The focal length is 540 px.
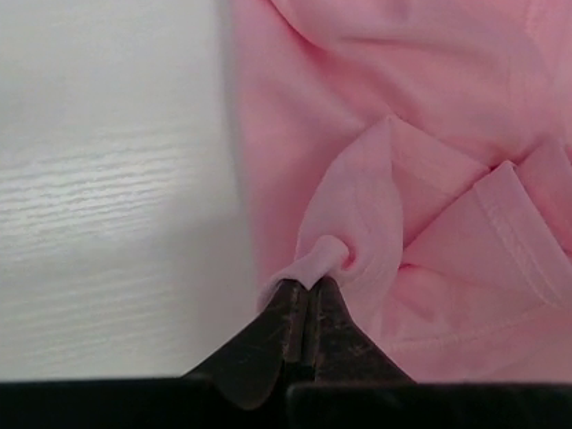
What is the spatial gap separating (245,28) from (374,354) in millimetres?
143

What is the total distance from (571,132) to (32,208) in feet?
0.704

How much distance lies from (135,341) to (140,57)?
106 millimetres

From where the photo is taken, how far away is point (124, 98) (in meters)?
0.199

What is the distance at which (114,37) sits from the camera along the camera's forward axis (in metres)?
0.196

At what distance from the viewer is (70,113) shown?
198 millimetres

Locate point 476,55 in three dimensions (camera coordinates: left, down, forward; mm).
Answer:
(-68, -57, 186)

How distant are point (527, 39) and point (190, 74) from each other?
4.95 inches

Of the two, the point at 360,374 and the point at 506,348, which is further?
the point at 506,348

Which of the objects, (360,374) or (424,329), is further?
(424,329)

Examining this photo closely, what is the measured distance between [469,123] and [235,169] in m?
0.089

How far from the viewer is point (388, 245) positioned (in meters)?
0.175

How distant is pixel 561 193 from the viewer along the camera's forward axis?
0.184 m

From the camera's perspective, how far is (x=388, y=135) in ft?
0.616

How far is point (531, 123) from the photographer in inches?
7.74

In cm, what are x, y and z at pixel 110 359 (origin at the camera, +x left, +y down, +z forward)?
(6.7, 5.6, 21.2)

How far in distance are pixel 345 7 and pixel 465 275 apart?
103 mm

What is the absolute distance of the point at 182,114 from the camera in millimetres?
202

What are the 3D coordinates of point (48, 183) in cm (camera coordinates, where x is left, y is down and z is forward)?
(8.5, -1.1, 20.0)

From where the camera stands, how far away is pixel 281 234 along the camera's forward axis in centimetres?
20.7

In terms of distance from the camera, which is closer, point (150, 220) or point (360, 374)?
point (360, 374)
